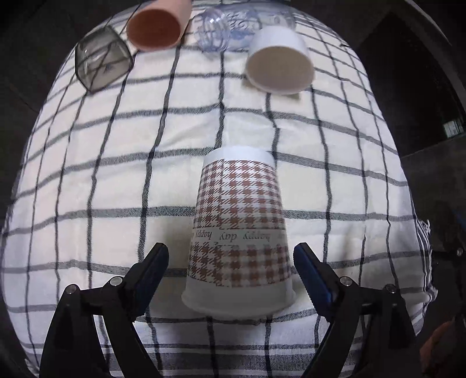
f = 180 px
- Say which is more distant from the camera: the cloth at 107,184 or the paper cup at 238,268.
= cloth
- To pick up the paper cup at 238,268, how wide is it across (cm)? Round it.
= 5
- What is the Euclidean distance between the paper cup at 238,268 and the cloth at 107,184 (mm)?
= 141
